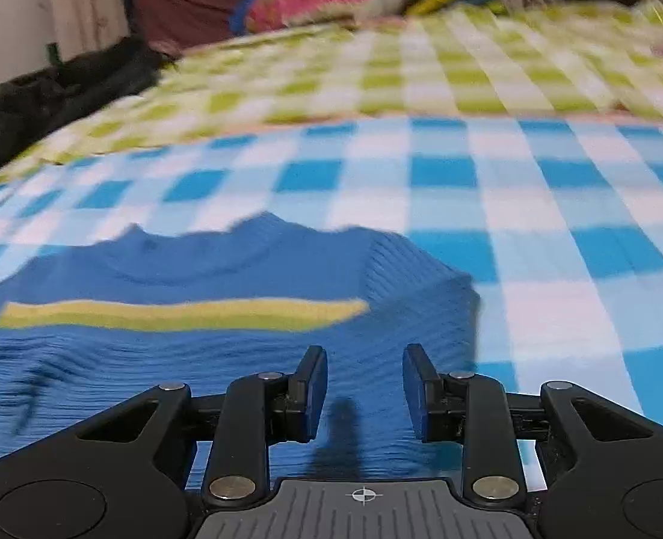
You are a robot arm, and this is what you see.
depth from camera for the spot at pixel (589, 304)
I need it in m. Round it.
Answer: 0.21
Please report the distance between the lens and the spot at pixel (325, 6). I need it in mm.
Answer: 1384
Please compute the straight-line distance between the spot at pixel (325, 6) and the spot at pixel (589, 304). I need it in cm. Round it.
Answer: 152
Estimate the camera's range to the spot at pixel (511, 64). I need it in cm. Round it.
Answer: 55
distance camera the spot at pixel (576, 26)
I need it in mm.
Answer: 744
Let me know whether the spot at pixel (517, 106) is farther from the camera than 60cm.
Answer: no
